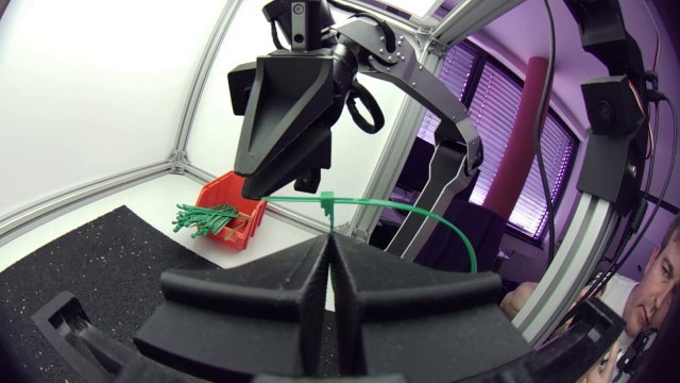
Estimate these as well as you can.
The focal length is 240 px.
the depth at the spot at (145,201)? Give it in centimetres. Close to 52.3 centimetres.
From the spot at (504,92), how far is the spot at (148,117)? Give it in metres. 3.161 metres or so.
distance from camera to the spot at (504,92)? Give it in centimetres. Looks like 217.8 centimetres.
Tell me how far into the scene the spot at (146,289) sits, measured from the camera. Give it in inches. About 11.2 inches.
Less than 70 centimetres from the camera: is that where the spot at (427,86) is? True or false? True.
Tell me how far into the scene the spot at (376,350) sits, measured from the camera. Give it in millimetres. It's roughly 30 millimetres from the lens.
